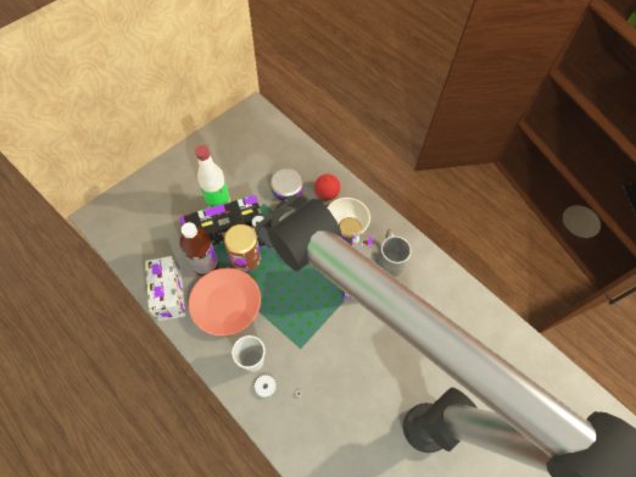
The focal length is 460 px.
| the can @ (286, 183) vs the bottle @ (197, 249) nearer | The bottle |
| less depth (pixel (517, 33) vs the box @ (165, 288)) | The box @ (165, 288) |
| pixel (118, 236) z distance from camera | 115.8 cm |
| depth of the plate @ (224, 301) | 107.8 cm |
| true distance the plate @ (224, 301) to pixel (517, 33) | 127.1 cm |
| Euclidean distance the box @ (165, 288) to the bottle @ (197, 249) | 11.8 cm |
| farther from viewpoint pixel (243, 226) vs pixel (267, 473) | Pixel (267, 473) |
